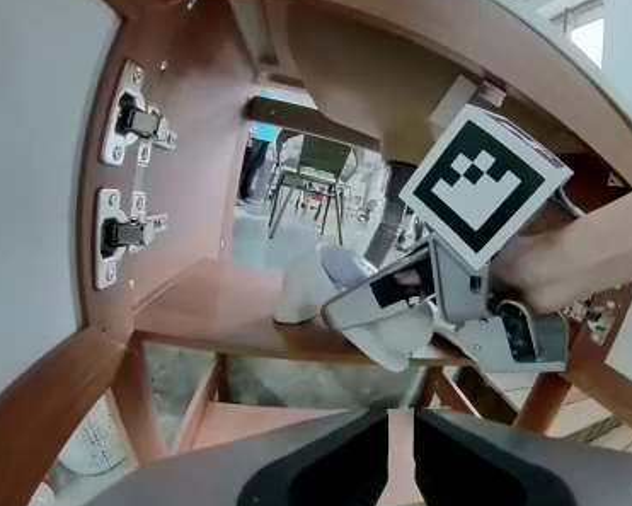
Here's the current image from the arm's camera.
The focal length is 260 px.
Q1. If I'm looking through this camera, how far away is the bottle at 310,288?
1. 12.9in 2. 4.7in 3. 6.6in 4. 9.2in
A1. 4

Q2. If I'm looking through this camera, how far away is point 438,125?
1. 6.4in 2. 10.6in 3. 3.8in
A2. 2

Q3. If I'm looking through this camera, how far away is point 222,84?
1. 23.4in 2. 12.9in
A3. 2

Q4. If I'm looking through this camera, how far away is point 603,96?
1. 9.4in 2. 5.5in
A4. 2

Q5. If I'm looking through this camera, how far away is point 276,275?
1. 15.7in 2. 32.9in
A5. 1

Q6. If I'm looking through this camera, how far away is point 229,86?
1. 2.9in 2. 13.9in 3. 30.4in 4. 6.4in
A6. 2

